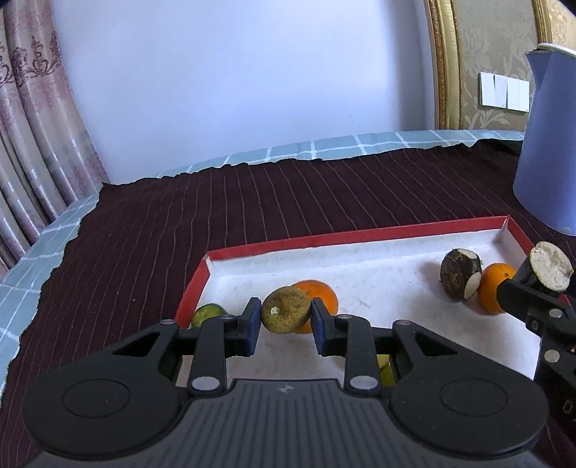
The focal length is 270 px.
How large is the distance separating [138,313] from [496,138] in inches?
28.44

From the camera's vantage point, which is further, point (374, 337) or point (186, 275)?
point (186, 275)

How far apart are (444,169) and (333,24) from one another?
503 millimetres

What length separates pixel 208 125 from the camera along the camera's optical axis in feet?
2.570

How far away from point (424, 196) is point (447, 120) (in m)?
0.404

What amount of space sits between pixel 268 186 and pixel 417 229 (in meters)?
0.239

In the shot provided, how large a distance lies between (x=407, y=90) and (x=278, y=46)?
376 millimetres

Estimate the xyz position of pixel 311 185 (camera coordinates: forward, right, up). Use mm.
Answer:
(379, 37, 77)

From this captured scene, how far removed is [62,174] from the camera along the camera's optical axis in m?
0.759

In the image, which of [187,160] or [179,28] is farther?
[187,160]

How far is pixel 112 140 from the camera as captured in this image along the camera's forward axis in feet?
2.769

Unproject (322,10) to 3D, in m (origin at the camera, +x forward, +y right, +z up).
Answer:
(0.510, 0.097, 0.597)

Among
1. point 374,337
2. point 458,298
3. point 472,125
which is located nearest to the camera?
point 374,337

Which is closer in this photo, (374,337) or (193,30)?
(374,337)

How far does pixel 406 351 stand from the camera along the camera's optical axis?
7.4 cm

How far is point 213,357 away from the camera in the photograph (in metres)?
0.072

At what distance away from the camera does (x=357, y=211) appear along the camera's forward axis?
0.316 meters

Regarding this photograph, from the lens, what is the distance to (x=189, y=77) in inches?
26.73

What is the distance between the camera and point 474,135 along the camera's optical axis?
45.3 centimetres

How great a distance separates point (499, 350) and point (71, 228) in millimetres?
754

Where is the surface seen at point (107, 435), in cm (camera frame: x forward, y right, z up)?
(3.6, -3.7, -4.1)

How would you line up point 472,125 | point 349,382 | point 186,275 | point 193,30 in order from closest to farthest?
1. point 349,382
2. point 186,275
3. point 472,125
4. point 193,30

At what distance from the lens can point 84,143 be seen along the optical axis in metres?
0.832
